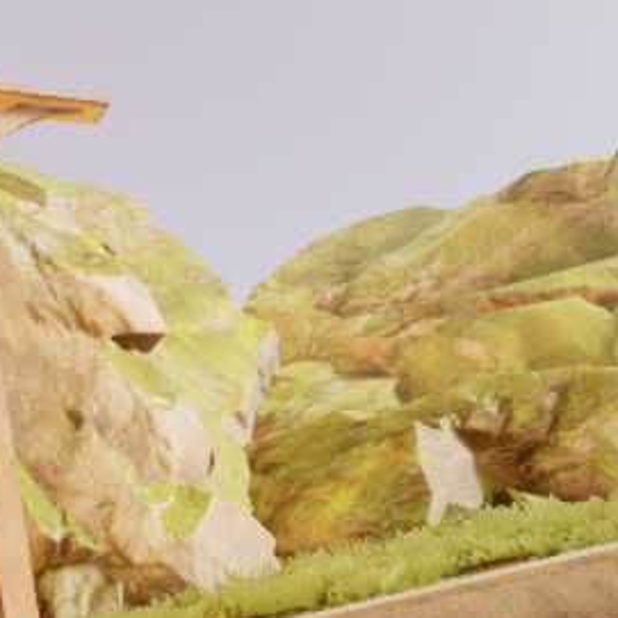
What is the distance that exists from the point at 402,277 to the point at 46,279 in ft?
35.0

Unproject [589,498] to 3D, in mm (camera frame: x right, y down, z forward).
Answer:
(3399, 2355, 10062)

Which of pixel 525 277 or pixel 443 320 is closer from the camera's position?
pixel 443 320

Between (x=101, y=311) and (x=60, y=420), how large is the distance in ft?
7.00

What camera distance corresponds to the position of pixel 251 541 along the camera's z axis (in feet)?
32.4

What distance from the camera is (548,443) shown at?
1066cm

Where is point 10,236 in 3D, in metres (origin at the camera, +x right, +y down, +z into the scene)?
(-4.72, -1.16, 10.78)

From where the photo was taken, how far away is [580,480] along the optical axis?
33.5 ft

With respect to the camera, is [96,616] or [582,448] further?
[582,448]

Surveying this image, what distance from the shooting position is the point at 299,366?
17.8 m

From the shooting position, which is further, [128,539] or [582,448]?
[582,448]

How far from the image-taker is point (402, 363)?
668 inches

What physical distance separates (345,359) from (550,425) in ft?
25.0

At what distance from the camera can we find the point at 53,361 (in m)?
9.81

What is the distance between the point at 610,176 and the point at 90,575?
15.9 metres

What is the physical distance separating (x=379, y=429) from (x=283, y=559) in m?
2.58

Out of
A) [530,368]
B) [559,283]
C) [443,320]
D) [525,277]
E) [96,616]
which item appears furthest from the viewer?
[525,277]

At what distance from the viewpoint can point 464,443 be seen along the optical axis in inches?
434

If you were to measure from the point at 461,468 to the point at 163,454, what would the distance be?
163 inches

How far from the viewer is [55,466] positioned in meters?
9.12

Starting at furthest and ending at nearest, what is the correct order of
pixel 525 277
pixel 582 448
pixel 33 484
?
pixel 525 277
pixel 582 448
pixel 33 484

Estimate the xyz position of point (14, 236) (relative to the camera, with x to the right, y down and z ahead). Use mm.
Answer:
(-4721, -1175, 10960)

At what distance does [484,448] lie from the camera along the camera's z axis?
11.1 metres
